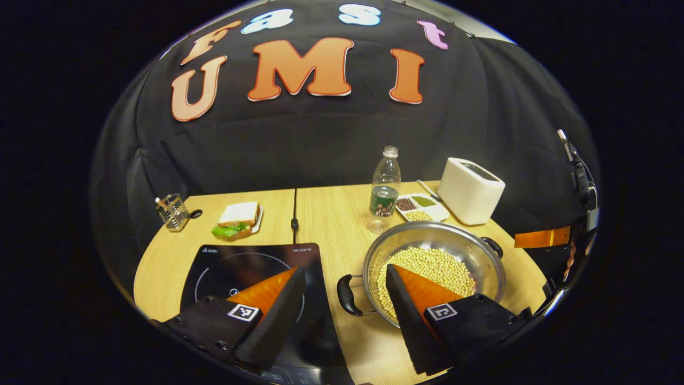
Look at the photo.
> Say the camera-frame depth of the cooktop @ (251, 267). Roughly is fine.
10 inches
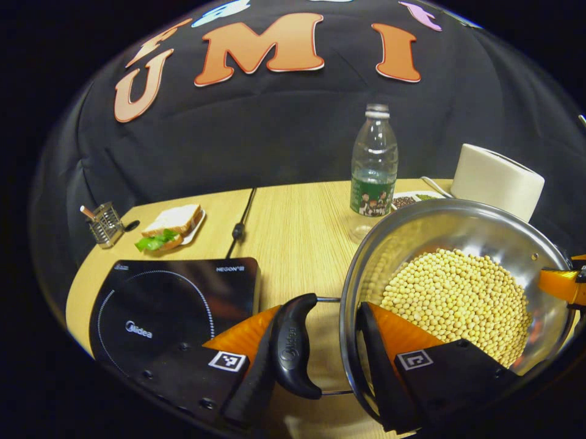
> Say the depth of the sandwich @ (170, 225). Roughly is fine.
13 inches
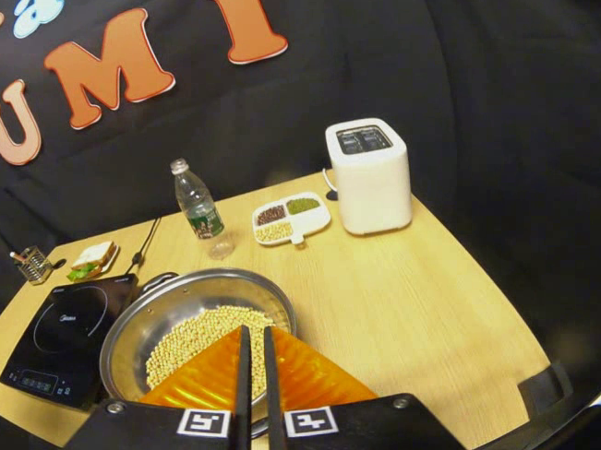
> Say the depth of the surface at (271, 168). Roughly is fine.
33 inches
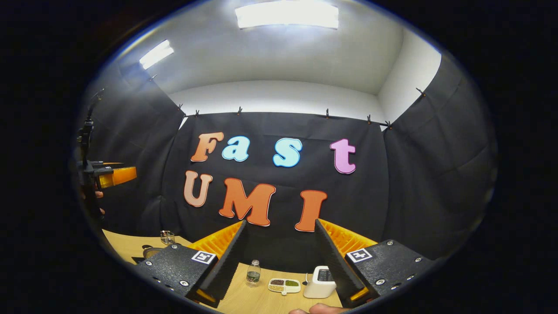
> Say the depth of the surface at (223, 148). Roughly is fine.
41 inches
